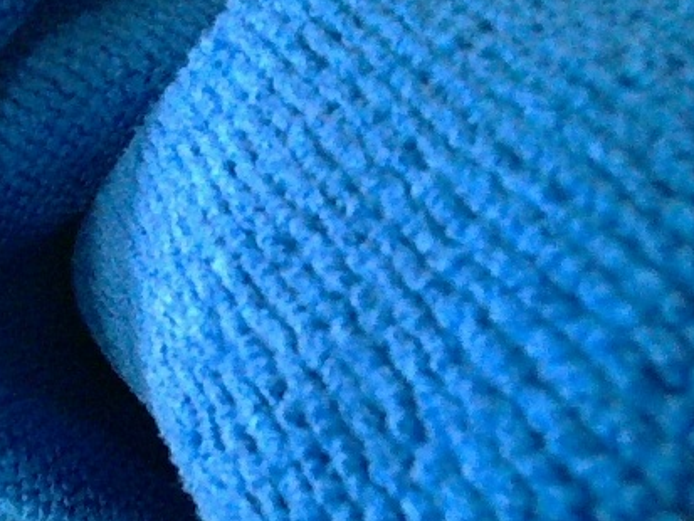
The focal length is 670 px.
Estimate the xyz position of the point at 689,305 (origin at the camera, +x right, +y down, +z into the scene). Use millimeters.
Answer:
(26, 3, 52)

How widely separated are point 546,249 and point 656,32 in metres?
0.023

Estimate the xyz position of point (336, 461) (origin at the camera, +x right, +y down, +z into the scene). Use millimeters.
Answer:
(-1, 16, 53)

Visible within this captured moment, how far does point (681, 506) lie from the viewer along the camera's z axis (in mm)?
50

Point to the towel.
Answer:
(333, 305)

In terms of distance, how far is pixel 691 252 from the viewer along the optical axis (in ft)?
0.177

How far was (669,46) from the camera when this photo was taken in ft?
0.202

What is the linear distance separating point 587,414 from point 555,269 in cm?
1.1

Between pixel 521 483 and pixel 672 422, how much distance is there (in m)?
0.012

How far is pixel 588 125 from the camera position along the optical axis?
5.8 centimetres

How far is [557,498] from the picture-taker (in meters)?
0.050

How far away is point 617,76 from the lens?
0.060m

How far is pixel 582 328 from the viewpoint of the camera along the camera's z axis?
53 mm

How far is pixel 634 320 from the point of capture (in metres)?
0.052

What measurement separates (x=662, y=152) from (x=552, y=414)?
0.076ft
